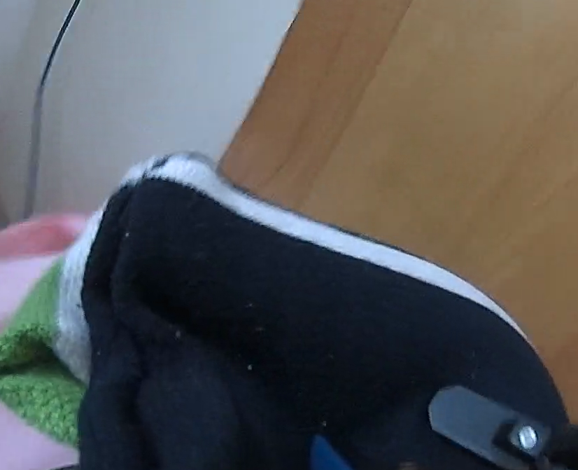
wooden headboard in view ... YES
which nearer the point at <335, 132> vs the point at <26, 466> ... the point at <26, 466>
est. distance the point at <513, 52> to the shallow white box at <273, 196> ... not in frame
